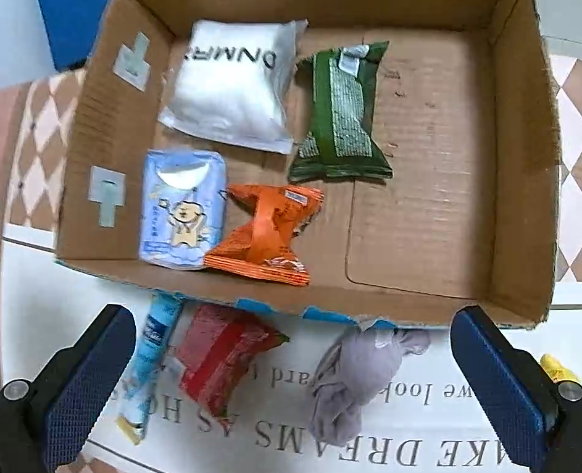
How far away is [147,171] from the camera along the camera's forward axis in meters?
0.300

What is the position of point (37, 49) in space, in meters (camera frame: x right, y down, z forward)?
(-0.621, -0.436, 0.689)

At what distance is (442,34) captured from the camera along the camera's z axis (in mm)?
283

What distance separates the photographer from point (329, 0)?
0.893ft

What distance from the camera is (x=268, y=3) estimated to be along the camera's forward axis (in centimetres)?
28.3

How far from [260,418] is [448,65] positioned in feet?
1.143

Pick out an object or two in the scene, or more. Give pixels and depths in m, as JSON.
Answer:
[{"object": "orange packet", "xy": [267, 234], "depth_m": 0.257}, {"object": "open cardboard box", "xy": [517, 126], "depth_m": 0.223}, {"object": "blue-white sachet", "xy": [147, 367], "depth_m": 0.321}, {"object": "red packet", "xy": [221, 355], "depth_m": 0.289}, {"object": "white pillow pack", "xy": [233, 83], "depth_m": 0.268}, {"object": "green packet", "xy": [344, 114], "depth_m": 0.259}]

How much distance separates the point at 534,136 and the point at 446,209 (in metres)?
0.097

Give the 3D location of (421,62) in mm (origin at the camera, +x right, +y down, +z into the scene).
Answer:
(112, -147, 288)

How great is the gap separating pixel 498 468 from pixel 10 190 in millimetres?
641

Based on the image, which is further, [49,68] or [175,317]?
[49,68]

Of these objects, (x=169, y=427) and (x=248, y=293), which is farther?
(x=169, y=427)

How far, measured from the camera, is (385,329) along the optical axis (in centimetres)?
26.2

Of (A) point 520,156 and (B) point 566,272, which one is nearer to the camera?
(A) point 520,156

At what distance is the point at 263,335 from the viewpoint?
294mm

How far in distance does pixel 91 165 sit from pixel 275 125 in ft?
0.505

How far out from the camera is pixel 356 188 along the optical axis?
0.298 metres

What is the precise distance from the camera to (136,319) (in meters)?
0.348
